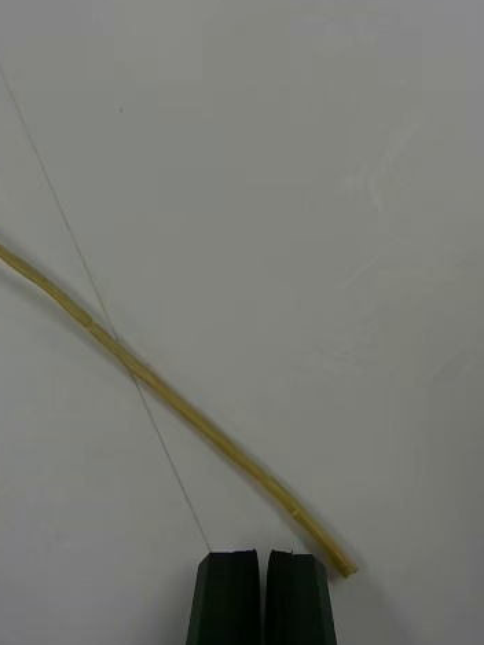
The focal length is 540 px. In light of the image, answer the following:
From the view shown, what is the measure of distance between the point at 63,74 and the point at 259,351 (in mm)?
94

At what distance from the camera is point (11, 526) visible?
0.113 m

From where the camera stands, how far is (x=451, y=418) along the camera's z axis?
0.394 ft

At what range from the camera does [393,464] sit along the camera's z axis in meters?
0.117

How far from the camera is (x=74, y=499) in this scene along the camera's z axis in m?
0.114

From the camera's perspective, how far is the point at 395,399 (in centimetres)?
12.1

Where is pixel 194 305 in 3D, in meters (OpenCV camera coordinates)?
(-0.011, -0.004, 0.127)

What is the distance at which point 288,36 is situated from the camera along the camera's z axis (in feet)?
0.496

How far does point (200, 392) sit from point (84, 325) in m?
0.030

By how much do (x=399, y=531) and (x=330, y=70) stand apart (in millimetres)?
120

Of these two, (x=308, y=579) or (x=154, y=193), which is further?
(x=154, y=193)

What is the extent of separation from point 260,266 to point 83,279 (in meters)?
0.042

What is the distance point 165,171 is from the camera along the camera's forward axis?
5.41 inches

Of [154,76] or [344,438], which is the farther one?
[154,76]

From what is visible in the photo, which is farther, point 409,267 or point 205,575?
point 409,267

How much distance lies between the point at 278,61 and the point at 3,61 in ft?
0.249

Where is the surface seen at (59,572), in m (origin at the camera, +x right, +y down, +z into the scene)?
(-0.036, 0.050, 0.110)

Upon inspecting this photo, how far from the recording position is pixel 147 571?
11.1 cm

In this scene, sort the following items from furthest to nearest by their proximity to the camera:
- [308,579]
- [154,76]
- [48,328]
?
[154,76] > [48,328] > [308,579]

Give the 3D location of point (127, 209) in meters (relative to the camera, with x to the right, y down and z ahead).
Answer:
(-0.028, -0.028, 0.134)

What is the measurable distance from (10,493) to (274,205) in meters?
0.088

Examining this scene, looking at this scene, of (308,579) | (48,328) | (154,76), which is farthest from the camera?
(154,76)

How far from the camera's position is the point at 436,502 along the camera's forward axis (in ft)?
0.377
